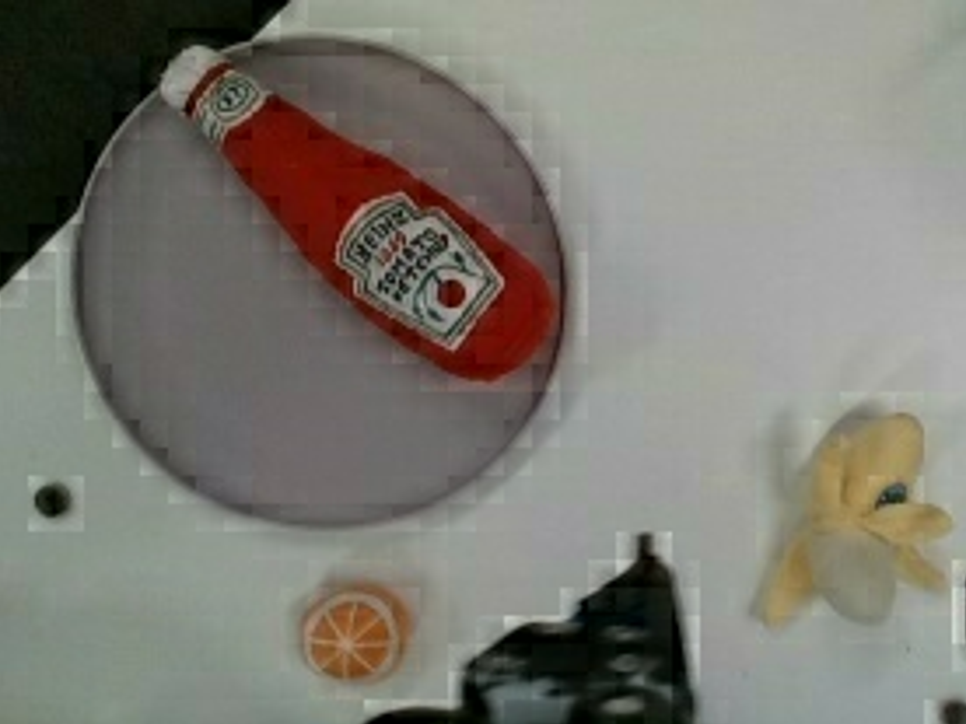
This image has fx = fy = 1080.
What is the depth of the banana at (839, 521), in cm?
57.0
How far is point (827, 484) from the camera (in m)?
0.570
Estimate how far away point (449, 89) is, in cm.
56.4
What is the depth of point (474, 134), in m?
0.562
